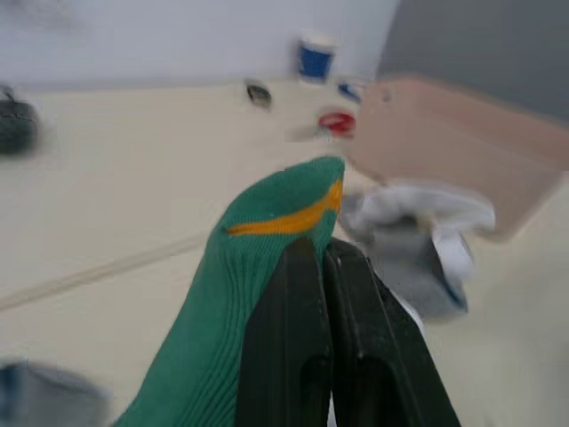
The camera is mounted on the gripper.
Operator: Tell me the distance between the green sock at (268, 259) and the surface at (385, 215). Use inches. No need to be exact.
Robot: Roughly 10 in.
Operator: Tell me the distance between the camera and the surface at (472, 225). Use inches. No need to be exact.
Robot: Roughly 13 in.
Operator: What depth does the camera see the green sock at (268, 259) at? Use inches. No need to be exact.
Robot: Roughly 4 in.
